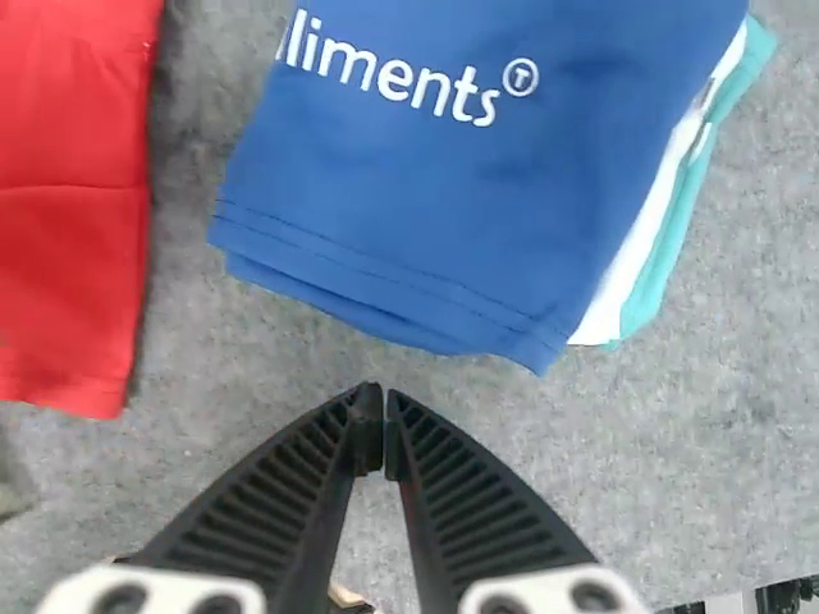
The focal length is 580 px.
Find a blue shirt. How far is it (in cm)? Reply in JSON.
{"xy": [486, 192], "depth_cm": 20.5}
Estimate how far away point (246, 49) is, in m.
0.236
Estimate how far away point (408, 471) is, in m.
0.106
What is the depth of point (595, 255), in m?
0.205
